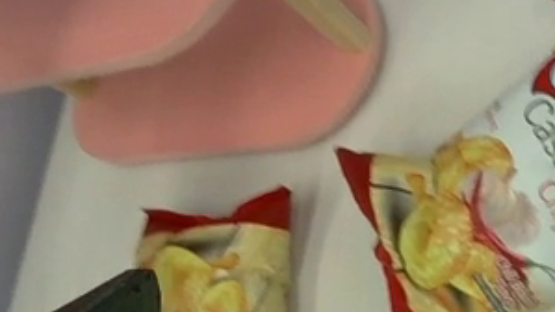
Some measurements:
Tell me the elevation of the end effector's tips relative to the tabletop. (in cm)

approximately 36.7 cm

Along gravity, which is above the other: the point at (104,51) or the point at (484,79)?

the point at (104,51)

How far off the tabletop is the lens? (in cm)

approximately 49.3 cm

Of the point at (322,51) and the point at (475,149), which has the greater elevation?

the point at (475,149)

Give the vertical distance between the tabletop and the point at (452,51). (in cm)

approximately 0.0 cm

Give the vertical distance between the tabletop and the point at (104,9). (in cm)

approximately 19.3 cm

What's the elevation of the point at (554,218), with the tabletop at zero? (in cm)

approximately 6.5 cm

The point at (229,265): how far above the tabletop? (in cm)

approximately 7.2 cm

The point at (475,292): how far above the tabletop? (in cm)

approximately 5.8 cm

